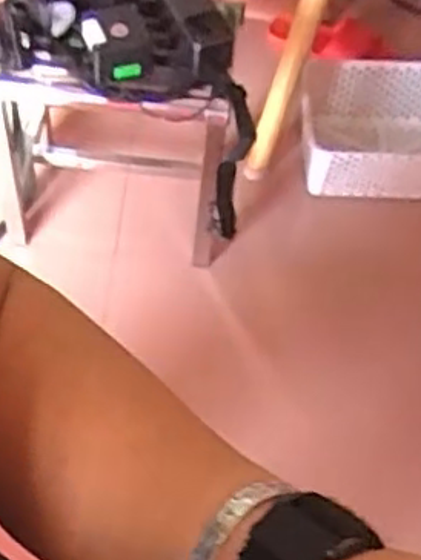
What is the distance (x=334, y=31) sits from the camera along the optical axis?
5.621 feet

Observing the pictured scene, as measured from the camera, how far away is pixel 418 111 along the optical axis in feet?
5.218

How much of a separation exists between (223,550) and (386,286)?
1220 millimetres

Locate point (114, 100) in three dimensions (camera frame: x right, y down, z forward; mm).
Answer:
(-122, -224, 1113)

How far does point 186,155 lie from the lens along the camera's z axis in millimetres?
1437

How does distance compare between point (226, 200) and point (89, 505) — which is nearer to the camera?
point (89, 505)

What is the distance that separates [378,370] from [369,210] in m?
0.283

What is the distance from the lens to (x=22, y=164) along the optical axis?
1373 mm

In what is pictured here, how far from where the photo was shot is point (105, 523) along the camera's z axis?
0.266 m

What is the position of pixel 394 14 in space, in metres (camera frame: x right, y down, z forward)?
(0.363, -0.523, 1.821)

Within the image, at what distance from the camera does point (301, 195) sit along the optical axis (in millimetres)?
1474

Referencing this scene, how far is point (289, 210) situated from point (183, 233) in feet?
0.648

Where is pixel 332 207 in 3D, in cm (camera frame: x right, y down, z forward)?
(20.4, -11.8, 147.9)

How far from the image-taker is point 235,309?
144.7 centimetres

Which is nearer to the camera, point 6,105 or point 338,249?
point 6,105

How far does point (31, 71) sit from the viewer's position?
3.608ft

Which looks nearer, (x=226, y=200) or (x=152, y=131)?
(x=226, y=200)

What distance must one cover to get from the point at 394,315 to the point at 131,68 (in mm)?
581

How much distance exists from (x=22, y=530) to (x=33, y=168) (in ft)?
3.665

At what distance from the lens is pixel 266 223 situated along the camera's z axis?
4.888 feet

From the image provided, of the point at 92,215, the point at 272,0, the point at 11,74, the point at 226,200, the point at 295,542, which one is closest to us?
the point at 295,542

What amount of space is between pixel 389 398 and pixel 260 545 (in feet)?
3.854

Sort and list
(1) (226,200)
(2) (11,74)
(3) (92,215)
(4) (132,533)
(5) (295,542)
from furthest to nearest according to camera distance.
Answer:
(3) (92,215)
(1) (226,200)
(2) (11,74)
(4) (132,533)
(5) (295,542)
